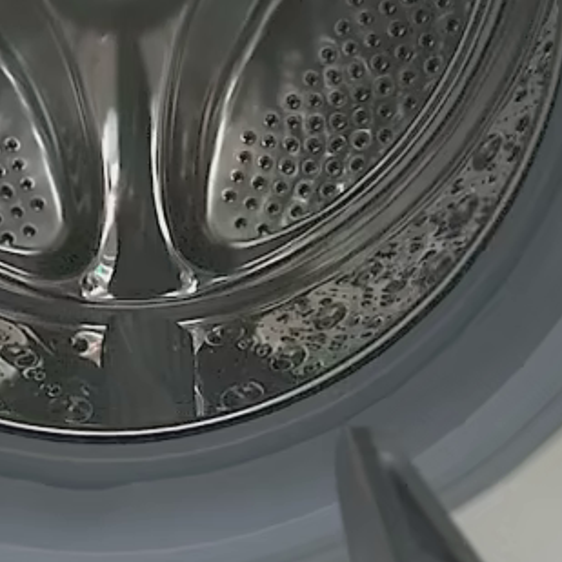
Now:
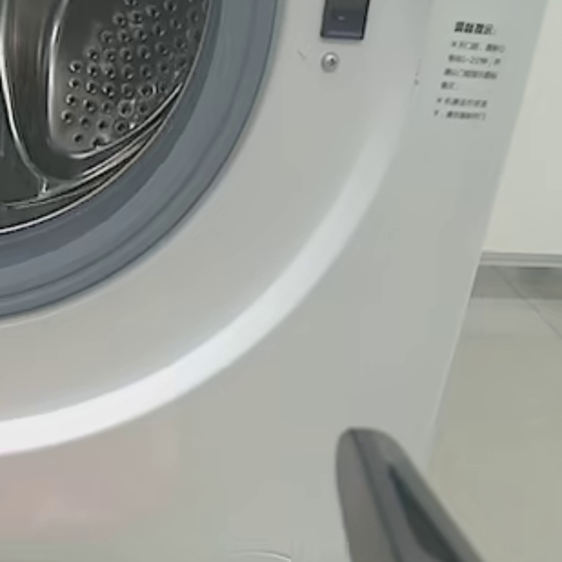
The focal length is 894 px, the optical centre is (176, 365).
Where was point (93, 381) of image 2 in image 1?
out of view
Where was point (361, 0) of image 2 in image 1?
out of view
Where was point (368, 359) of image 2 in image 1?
out of view
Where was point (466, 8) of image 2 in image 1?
out of view
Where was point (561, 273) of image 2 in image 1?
out of view
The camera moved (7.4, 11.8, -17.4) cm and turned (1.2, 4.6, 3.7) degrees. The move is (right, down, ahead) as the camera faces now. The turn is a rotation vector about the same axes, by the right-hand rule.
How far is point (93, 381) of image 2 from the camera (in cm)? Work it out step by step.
Same point in image 1: out of view, so can't triangulate
Estimated depth ≈ 50.4 cm
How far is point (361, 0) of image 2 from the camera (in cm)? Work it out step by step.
Same point in image 1: out of view, so can't triangulate
Estimated depth ≈ 41.9 cm
